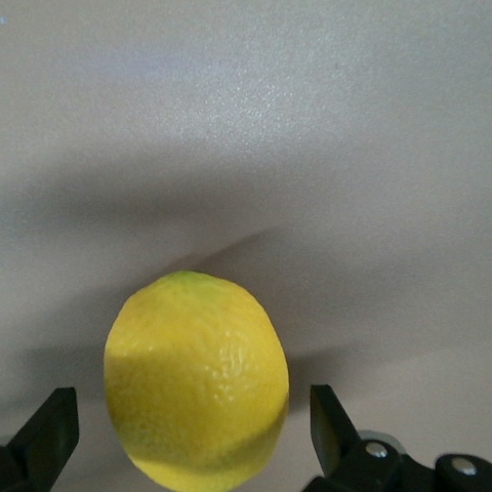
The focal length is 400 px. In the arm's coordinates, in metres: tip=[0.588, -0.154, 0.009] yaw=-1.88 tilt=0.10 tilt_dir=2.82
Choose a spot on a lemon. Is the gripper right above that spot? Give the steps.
Lemon: pixel (196, 374)
Where the gripper would land: (194, 391)
Gap right in the picture ≈ 0.004 m
Gap up in the picture ≈ 0.027 m
Picture right, in the arm's axes = (cos(yaw), sin(yaw)) = (cos(-1.88), sin(-1.88)) = (-0.304, -0.953)
Picture up, in the arm's axes = (-sin(yaw), cos(yaw)) = (0.953, -0.304)
Move = gap right · picture right + gap up · picture up = 0.004 · (-0.304, -0.953) + 0.027 · (0.953, -0.304) = (0.025, -0.012) m
Goal = tip + move = (0.588, -0.154) + (0.025, -0.012) = (0.613, -0.166) m
Length of the move = √(0.025² + (-0.012)²) = 0.028 m
Lined up (within 0.02 m)? 0.028 ≥ 0.02, so no
